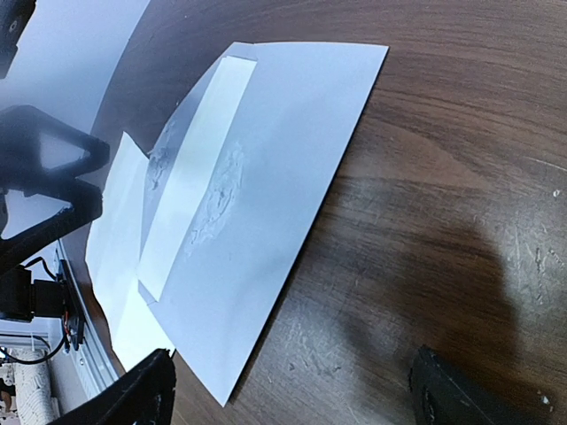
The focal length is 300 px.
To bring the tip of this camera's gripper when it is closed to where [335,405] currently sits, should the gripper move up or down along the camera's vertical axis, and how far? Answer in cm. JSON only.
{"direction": "down", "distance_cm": 3.2}

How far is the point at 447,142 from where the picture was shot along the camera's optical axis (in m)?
0.107

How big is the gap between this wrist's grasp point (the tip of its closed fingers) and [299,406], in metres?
0.051

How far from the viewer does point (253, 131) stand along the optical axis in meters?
0.177

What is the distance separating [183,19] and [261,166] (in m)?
0.279

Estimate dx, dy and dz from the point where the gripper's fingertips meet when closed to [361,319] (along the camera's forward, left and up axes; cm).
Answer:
(2.4, -2.9, 1.0)

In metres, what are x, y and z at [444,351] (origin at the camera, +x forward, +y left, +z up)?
(0.093, -0.058, -0.052)

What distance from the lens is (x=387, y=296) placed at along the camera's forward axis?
0.112m

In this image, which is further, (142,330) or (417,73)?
(142,330)

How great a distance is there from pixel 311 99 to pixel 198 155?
97 millimetres

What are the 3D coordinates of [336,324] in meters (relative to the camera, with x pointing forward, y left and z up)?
(0.122, -0.021, -0.049)

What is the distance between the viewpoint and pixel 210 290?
175mm

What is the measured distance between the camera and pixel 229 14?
0.772 feet

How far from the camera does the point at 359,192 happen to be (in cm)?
12.8

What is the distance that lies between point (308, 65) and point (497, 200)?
4.88 inches

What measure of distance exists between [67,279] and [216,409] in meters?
0.409

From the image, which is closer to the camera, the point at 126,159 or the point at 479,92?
the point at 479,92

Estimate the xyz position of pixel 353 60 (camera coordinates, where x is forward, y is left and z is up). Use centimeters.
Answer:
(14.1, -3.5, 7.8)

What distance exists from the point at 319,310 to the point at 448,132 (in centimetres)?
9.4

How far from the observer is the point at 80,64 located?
45.7 cm

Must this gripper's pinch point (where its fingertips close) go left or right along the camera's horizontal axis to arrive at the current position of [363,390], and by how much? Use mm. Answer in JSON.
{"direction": "right", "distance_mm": 30}

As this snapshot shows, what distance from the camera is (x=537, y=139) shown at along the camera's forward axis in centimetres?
8.3

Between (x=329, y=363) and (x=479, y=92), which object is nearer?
(x=479, y=92)

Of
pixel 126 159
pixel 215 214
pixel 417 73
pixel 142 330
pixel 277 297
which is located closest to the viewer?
pixel 417 73

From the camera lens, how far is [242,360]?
150 mm

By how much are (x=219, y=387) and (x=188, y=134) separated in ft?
0.607

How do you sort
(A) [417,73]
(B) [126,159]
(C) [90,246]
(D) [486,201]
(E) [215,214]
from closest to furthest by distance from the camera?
(D) [486,201], (A) [417,73], (E) [215,214], (B) [126,159], (C) [90,246]
